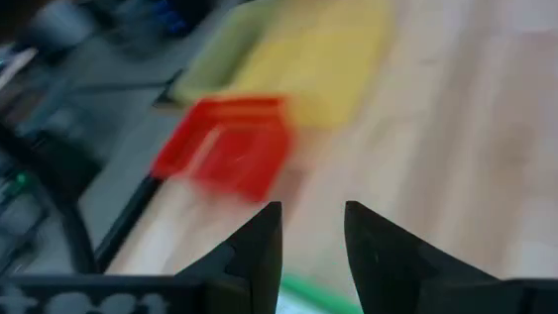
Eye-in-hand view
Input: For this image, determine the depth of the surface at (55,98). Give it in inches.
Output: about 100.8 in
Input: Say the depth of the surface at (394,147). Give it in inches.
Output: about 11.9 in
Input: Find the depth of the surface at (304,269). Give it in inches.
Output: about 10.8 in
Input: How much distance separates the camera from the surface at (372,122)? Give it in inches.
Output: about 13.1 in
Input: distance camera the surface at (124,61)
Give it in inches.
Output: about 142.5 in
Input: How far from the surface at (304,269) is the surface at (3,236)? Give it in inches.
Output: about 121.8 in
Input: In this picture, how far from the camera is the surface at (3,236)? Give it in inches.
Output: about 97.1 in
